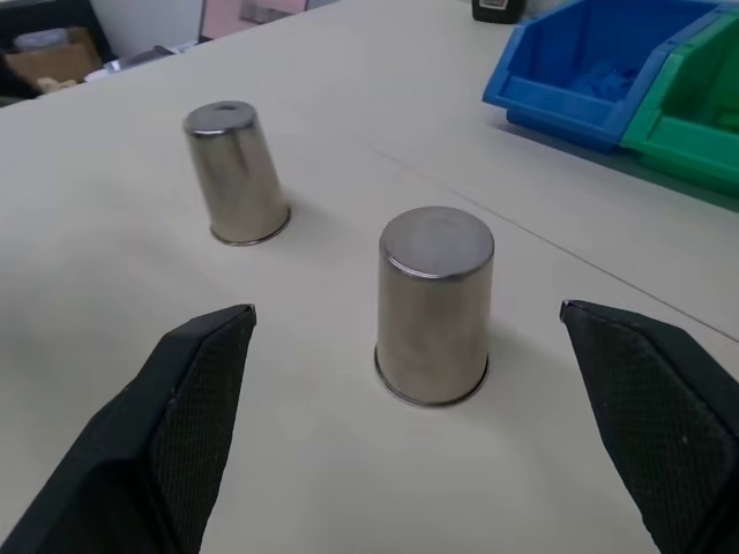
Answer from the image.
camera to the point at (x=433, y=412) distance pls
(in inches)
About 8.6 inches
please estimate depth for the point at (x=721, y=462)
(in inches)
About 2.3 inches
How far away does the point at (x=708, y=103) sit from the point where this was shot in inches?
About 14.9 inches
